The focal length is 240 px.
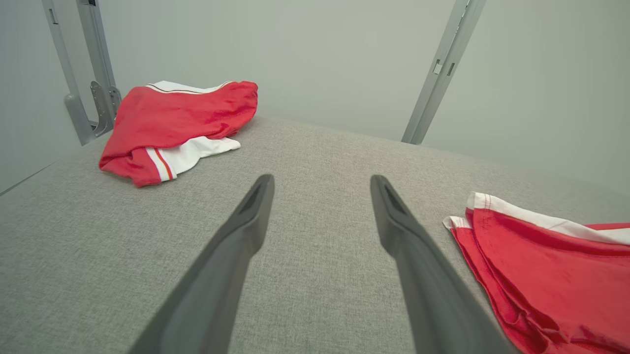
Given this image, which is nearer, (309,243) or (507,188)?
(309,243)

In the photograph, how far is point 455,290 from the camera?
61 millimetres

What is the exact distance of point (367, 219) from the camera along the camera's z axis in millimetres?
257

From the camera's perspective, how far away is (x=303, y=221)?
0.24 metres

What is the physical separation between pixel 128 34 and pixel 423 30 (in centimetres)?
76.4

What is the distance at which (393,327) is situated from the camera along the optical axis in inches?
6.96

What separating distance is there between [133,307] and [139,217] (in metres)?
0.08

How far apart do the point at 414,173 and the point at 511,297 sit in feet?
0.62

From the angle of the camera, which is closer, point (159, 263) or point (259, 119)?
point (159, 263)

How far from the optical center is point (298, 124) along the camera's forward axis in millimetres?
437

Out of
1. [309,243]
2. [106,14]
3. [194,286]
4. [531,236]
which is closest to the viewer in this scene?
[194,286]

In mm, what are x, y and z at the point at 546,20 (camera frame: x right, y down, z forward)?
(572, -368, 549)

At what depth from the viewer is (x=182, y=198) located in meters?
0.23

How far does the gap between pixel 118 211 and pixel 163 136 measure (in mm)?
95

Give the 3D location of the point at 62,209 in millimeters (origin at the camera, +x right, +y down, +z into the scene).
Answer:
(-225, 36, 203)

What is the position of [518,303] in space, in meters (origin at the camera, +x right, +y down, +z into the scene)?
(0.175, 0.115, 0.195)

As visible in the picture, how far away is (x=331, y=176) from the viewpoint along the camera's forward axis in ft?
1.00

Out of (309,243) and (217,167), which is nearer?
(309,243)

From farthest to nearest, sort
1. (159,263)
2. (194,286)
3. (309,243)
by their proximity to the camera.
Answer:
(309,243) > (159,263) > (194,286)

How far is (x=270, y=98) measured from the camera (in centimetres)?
68.4

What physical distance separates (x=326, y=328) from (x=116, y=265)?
6.44 inches

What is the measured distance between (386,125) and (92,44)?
84.9 centimetres

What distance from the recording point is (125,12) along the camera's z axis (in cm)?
58.8
